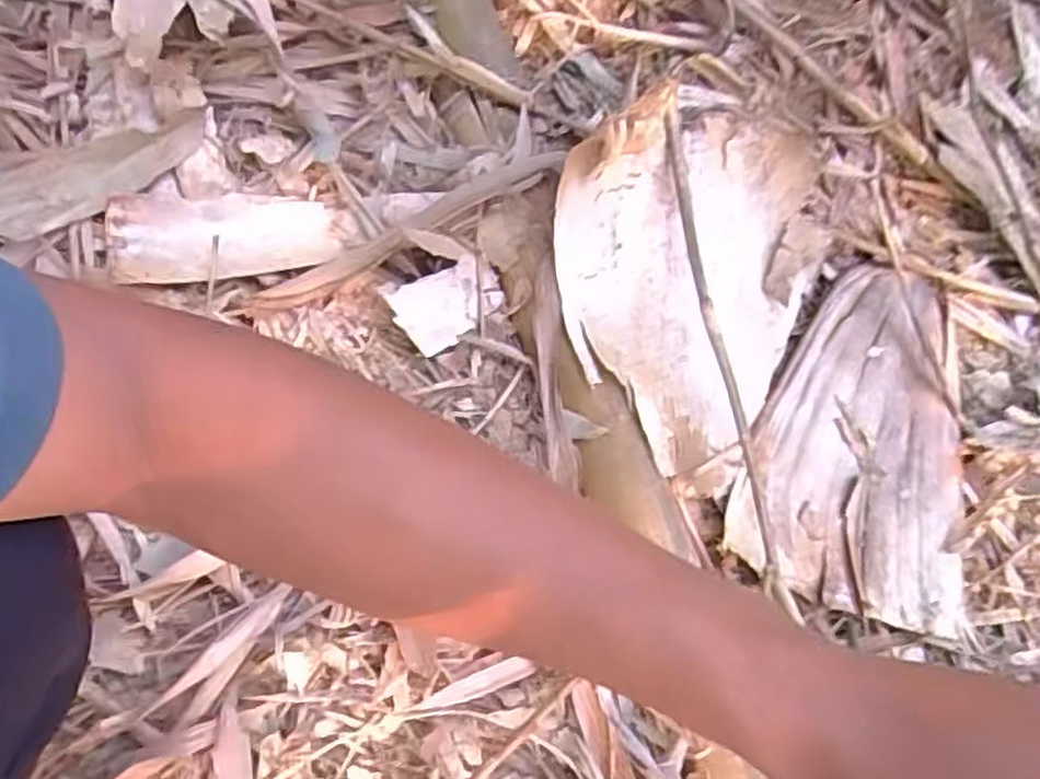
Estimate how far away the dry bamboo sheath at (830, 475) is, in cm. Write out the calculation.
Edges: (865, 263), (877, 621)
Actual size ≈ 34.3 cm
Size in the image = sqrt((877 - 865)^2 + (621 - 263)^2) = 358 px
Focal length ≈ 780 px
Depth = focal length * actual size / size in the image = 780 * 34.3 / 358 = 74.7 cm
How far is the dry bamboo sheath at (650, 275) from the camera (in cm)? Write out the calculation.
Edges: (689, 86), (689, 495)
Actual size ≈ 36.3 cm
Size in the image = 495 - 86 = 409 px
Depth = focal length * actual size / size in the image = 780 * 36.3 / 409 = 69.2 cm
